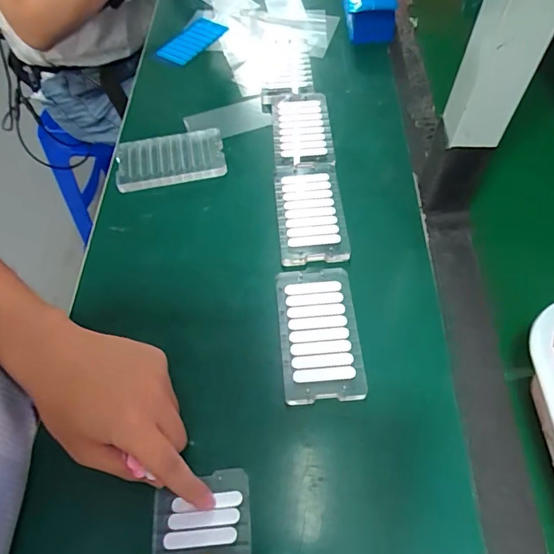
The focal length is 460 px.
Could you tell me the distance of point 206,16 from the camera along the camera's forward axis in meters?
0.687

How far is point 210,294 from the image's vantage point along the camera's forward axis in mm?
436

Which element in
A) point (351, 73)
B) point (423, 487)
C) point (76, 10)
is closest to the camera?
point (423, 487)

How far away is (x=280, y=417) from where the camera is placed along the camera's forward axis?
37.8 cm

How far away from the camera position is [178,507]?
0.335 m

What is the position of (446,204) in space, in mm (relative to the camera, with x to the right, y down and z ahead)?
(172, -73, 467)

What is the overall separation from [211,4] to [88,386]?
61.8 centimetres

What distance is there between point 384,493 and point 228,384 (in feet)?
0.491

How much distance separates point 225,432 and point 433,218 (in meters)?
0.292

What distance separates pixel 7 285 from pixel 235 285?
0.621 feet

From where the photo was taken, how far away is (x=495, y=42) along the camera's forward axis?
0.321 m

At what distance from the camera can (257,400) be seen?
0.387 m

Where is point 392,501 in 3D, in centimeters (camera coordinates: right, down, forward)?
(8.6, 16.8, 34.4)

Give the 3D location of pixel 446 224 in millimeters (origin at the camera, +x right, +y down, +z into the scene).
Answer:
(172, -53, 466)

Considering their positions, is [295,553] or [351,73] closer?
[295,553]

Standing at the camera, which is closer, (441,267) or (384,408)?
(384,408)

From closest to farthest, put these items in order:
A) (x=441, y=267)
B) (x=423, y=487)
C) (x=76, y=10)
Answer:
(x=423, y=487) → (x=441, y=267) → (x=76, y=10)

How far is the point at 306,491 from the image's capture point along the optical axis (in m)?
0.351

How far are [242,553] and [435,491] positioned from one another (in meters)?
0.148

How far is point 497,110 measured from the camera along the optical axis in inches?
14.59

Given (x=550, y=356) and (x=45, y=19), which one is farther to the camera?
(x=45, y=19)

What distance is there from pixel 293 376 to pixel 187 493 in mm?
118

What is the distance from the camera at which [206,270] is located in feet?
1.492
